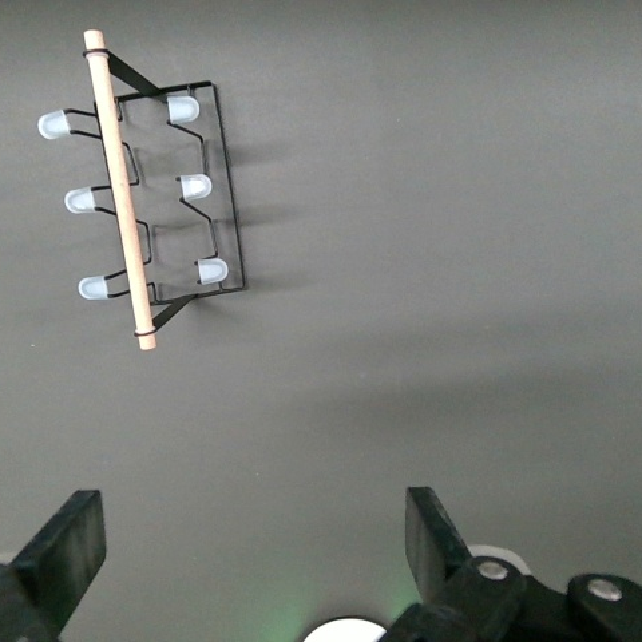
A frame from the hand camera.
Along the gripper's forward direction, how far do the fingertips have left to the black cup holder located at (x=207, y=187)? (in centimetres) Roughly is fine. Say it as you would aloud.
thirty-six centimetres
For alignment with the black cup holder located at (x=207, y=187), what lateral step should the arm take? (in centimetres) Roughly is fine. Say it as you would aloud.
seven centimetres to the left
